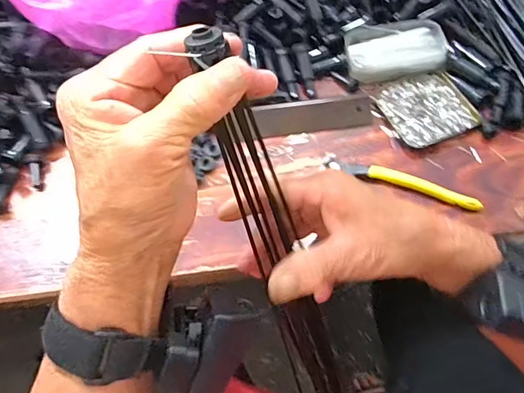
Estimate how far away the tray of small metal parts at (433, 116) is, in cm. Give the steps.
Opposite edges: (386, 123), (464, 95)
Physical size ≈ 9.8 cm
Size in pixels = sqrt((464 - 386)^2 + (123 - 95)^2) = 83 px
Focal length ≈ 450 px
Depth = focal length * physical size / size in pixels = 450 * 9.8 / 83 = 53.1 cm
